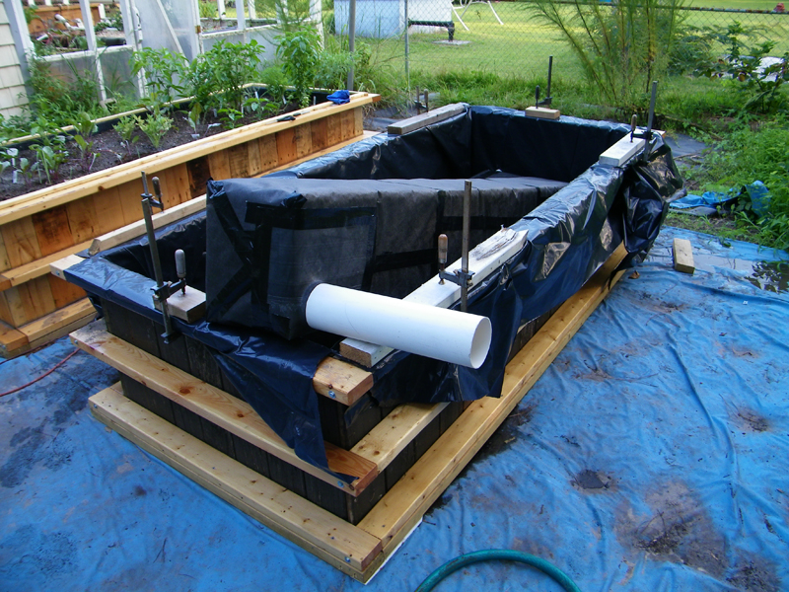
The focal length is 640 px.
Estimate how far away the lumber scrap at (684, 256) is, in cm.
324.0
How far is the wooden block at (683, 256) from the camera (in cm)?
324.0
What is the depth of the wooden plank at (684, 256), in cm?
324.0
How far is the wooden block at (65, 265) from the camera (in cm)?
207.3
